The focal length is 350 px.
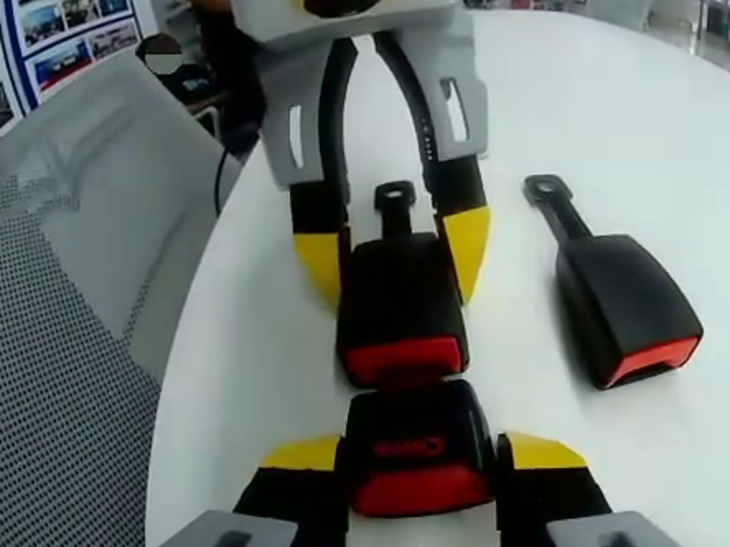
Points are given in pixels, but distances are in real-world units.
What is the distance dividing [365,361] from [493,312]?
7.0 cm

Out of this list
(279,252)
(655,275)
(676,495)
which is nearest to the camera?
(676,495)

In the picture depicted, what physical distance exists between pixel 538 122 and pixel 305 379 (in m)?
0.317

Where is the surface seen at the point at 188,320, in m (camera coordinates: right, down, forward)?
(-0.117, 0.029, 0.209)

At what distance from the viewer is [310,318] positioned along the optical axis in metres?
0.185

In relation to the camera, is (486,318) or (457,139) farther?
(486,318)

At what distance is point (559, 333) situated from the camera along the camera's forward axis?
143 mm

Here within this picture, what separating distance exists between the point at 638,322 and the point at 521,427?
6.4 cm

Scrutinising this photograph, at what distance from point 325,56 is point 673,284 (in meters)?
0.179

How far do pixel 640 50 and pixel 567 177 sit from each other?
82.9cm

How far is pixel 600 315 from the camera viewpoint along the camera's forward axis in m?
0.117

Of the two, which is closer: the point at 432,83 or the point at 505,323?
the point at 432,83

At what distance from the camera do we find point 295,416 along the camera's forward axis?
14.7cm

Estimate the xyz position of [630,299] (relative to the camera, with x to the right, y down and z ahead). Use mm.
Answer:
(109, 10, 114)

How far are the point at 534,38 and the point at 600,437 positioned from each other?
2.880 ft

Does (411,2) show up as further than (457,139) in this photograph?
No

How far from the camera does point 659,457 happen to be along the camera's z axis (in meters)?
0.088

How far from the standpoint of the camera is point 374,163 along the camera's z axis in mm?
289

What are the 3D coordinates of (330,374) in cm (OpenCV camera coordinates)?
(-1.7, 4.7, 15.9)

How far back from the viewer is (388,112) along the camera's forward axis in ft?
1.234

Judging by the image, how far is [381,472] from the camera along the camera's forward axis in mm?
103

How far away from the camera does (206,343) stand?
0.627 ft

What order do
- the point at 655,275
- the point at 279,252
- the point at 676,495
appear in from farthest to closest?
the point at 279,252 → the point at 655,275 → the point at 676,495
